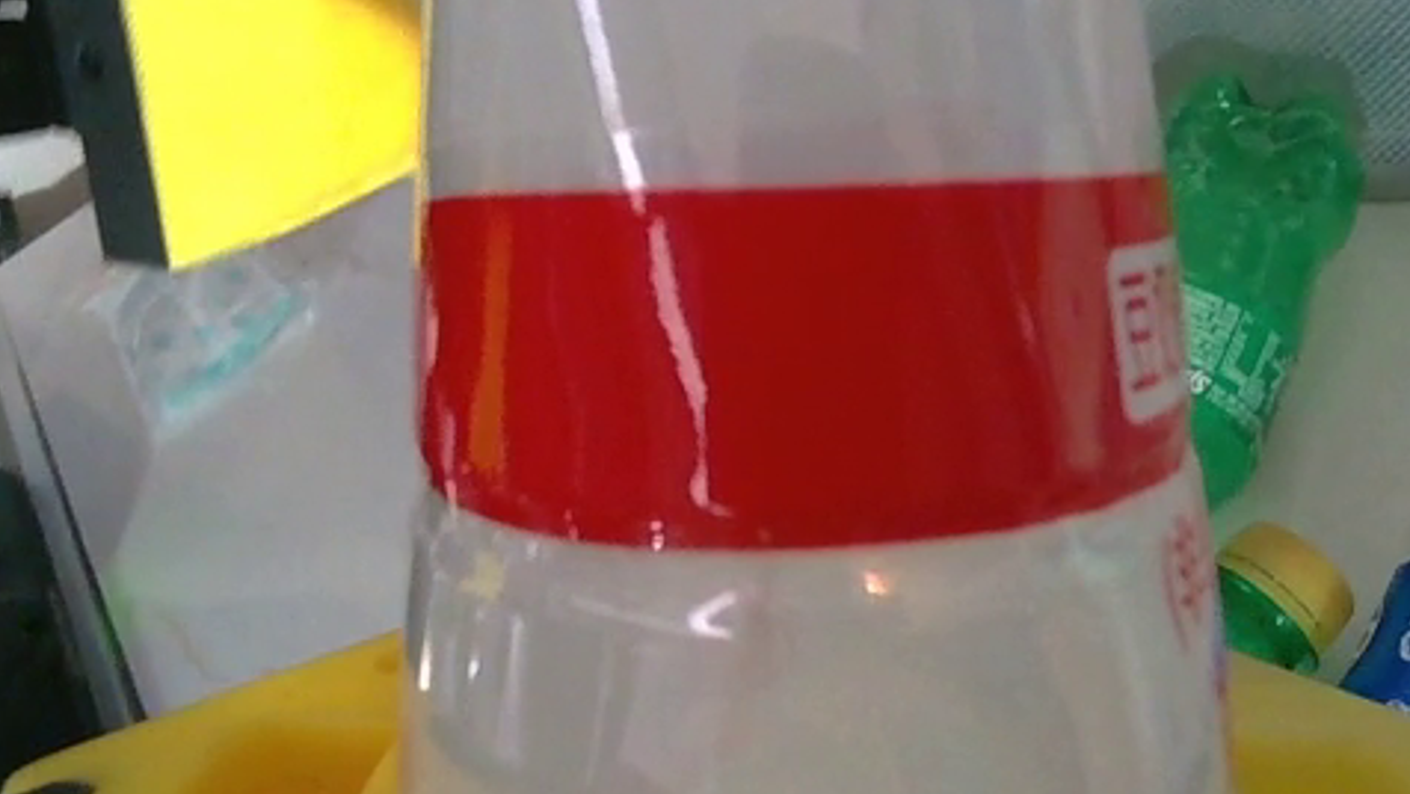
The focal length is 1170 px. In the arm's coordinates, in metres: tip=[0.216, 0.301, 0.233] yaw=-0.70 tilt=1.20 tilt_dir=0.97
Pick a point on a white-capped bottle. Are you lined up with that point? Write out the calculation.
White-capped bottle: at (816, 641)
Spot straight below the gripper: (810, 665)
Offset right in the picture ≈ 0.013 m
Offset up in the picture ≈ -0.019 m (as if seen from straight overhead; perspective puts the point's pixel above the landing spot)
Picture right, in the arm's axes = (cos(yaw), sin(yaw)) = (cos(-0.70), sin(-0.70)) = (0.765, -0.644)
Picture up, in the arm's axes = (-sin(yaw), cos(yaw)) = (0.644, 0.765)
Move = offset right × picture right + offset up × picture up = 0.013 × (0.765, -0.644) + (-0.019) × (0.644, 0.765) = (-0.002, -0.023) m
Target = tip + move = (0.216, 0.301) + (-0.002, -0.023) = (0.214, 0.278) m
Distance to move = √((-0.002)² + (-0.023)²) = 0.023 m
Lined up (within 0.02 m)? 0.023 ≥ 0.02, so no
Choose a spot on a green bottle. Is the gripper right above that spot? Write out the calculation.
Green bottle: at (1263, 176)
Spot straight below the gripper: (810, 665)
Offset right in the picture ≈ 0.084 m
Offset up in the picture ≈ 0.182 m
Picture right, in the arm's axes = (cos(yaw), sin(yaw)) = (cos(-0.70), sin(-0.70)) = (0.765, -0.644)
Picture up, in the arm's axes = (-sin(yaw), cos(yaw)) = (0.644, 0.765)
Move = offset right × picture right + offset up × picture up = 0.084 × (0.765, -0.644) + 0.182 × (0.644, 0.765) = (0.181, 0.085) m
Target = tip + move = (0.216, 0.301) + (0.181, 0.085) = (0.397, 0.386) m
Distance to move = √(0.181² + 0.085²) = 0.200 m
Lined up (within 0.02 m)? 0.200 ≥ 0.02, so no
